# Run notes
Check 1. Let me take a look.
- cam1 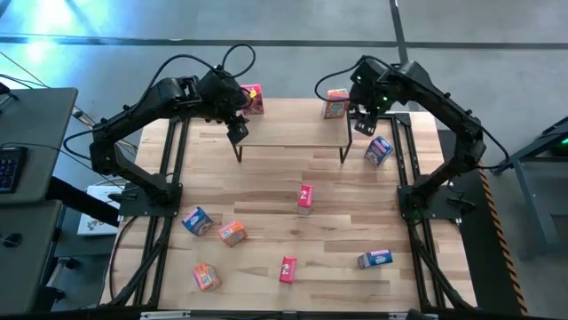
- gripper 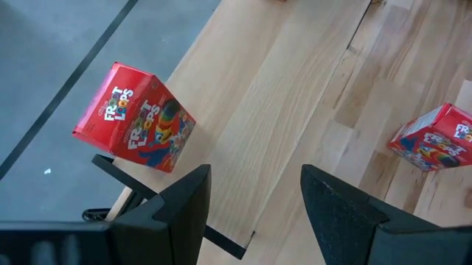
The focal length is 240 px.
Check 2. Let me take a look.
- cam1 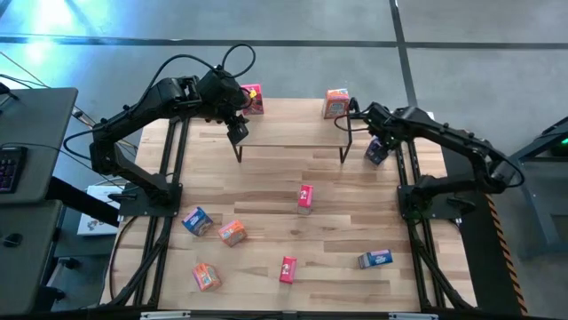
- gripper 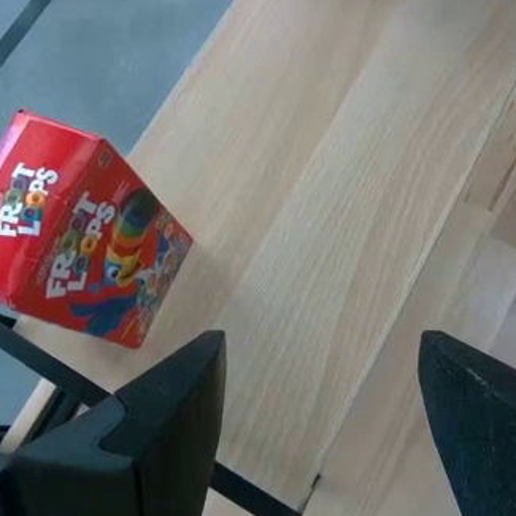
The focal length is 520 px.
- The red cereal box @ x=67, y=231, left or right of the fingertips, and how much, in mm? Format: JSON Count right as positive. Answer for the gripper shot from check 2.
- {"right_mm": -93}
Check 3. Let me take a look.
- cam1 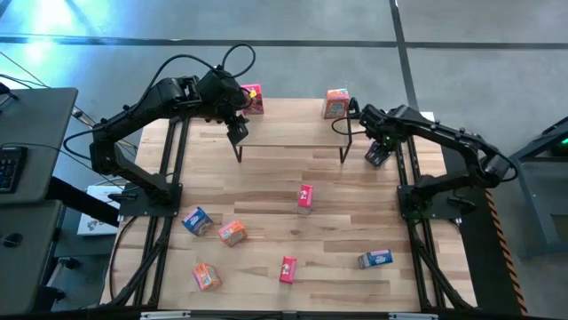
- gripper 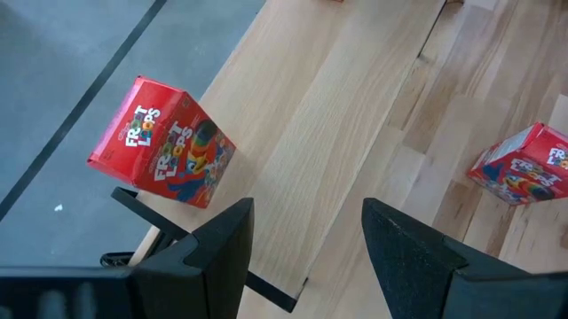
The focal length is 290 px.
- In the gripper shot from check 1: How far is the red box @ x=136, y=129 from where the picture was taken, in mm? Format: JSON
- {"estimate_mm": 201}
